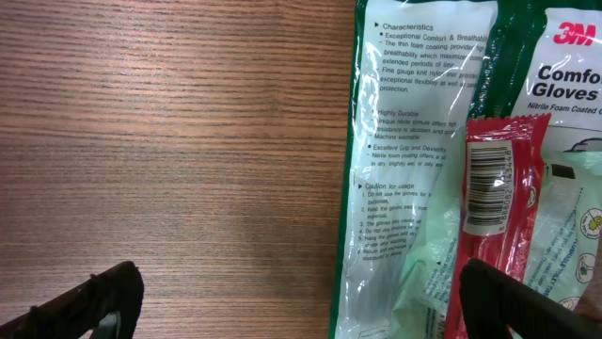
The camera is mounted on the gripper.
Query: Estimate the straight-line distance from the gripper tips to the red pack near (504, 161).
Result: about 76 mm
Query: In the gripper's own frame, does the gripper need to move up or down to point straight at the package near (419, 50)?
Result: up
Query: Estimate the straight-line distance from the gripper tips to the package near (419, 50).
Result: about 100 mm
